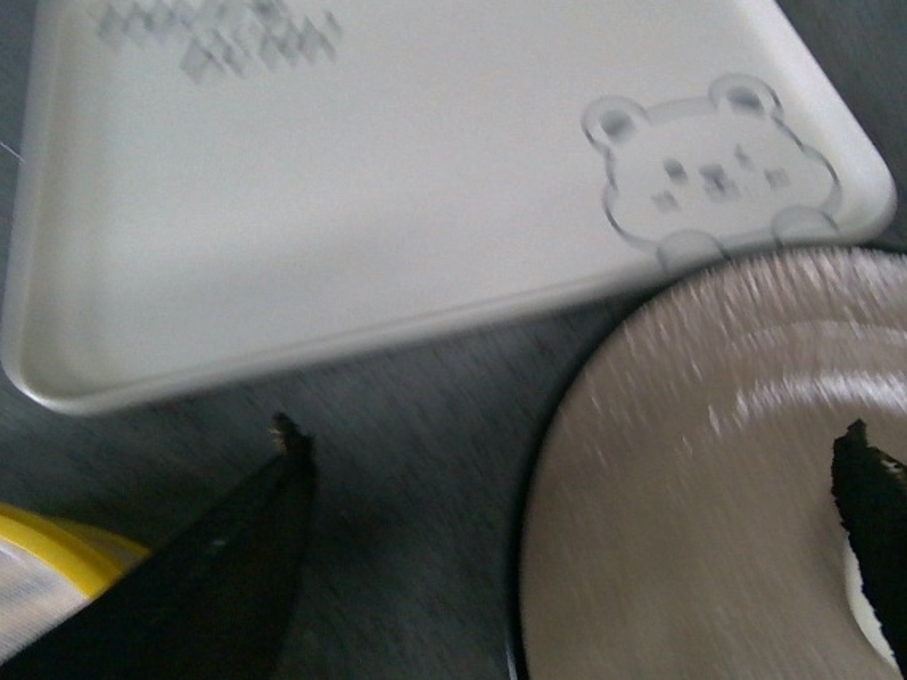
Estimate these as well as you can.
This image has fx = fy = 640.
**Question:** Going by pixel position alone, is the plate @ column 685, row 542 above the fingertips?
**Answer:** No.

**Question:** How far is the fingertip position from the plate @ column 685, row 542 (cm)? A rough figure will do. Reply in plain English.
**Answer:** 11 cm in a straight line.

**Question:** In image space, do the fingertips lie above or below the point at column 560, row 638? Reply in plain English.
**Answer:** The fingertips appear above the point at column 560, row 638 in the camera image.

